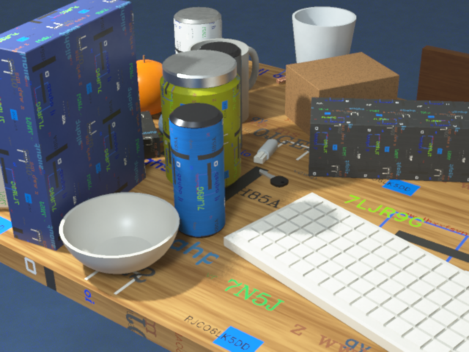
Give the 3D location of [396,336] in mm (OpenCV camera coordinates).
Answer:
(136, 135, 642)

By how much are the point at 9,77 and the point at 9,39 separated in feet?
0.12

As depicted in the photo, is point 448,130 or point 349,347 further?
point 448,130

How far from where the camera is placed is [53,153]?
74.2cm

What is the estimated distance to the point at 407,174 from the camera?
892 mm

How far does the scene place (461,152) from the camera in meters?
0.87

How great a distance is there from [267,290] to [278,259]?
0.107ft

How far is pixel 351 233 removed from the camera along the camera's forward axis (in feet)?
2.53

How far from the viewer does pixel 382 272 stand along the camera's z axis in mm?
715

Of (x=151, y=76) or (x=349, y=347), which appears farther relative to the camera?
(x=151, y=76)

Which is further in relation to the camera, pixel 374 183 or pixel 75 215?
pixel 374 183

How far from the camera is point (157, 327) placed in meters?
0.69

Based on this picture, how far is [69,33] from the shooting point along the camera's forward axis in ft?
2.37

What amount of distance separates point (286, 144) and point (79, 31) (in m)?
0.34

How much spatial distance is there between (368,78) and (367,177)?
14.6cm

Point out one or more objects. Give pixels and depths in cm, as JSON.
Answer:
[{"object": "box", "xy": [68, 114], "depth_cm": 74.9}, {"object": "key", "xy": [275, 179], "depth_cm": 89.6}]

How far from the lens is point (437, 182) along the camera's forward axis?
89.1 cm

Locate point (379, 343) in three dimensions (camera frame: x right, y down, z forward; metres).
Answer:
(0.123, 0.142, 0.649)
